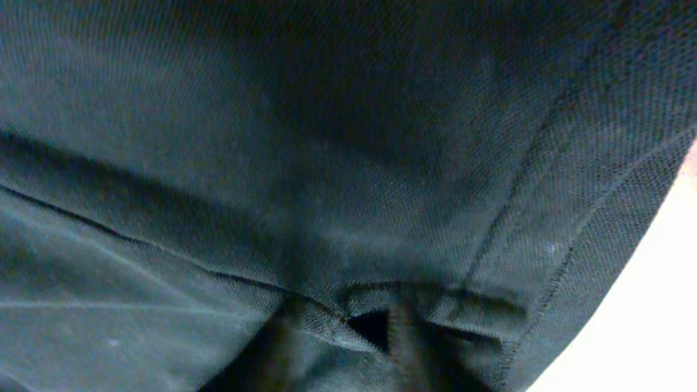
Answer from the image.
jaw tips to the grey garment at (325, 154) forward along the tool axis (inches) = 0.4
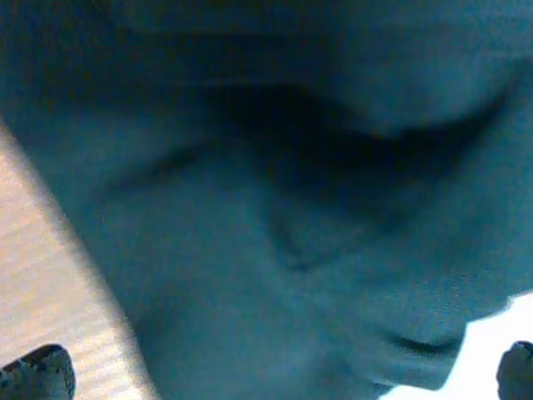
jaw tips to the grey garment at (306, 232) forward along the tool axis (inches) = 2.9
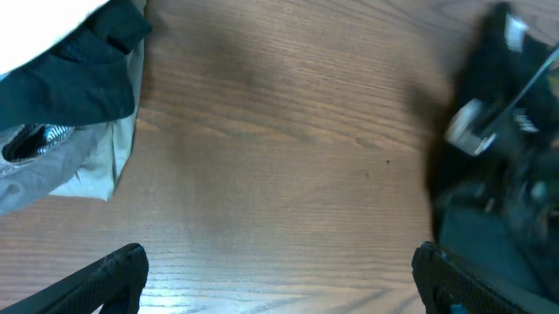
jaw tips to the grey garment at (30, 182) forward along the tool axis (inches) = 4.3
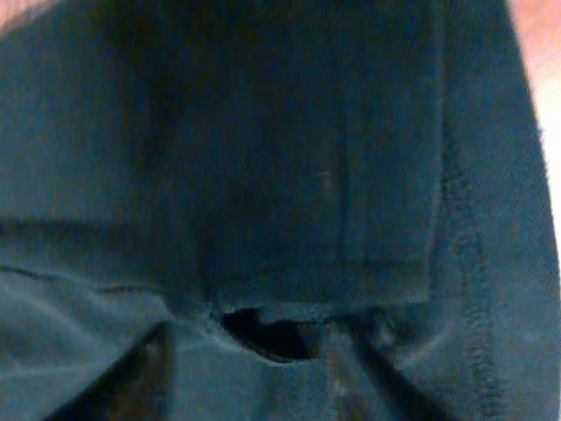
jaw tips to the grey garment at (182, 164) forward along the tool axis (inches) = 1.0
